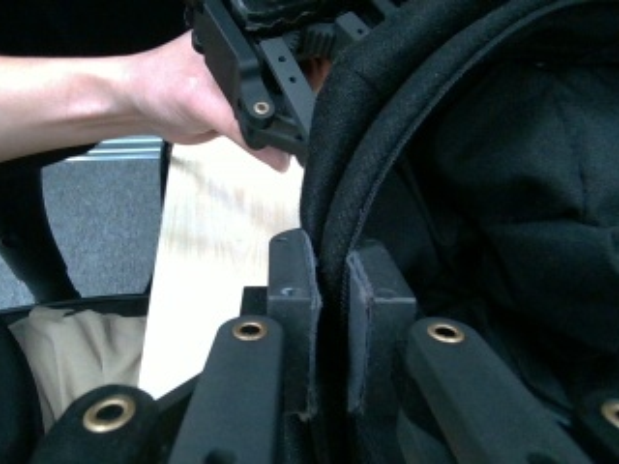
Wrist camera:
> Is the fabric at (345, 145) out past 200 mm from the camera?
1: Yes
2: No
2: No
> Is the point at (293, 176) out past 300 mm from the camera?
1: No
2: Yes
2: Yes
> Is the point at (405, 391) out past 200 mm from the camera?
1: Yes
2: No
2: No
> Is the point at (436, 28) out past 43 mm from the camera?
1: No
2: Yes
2: Yes
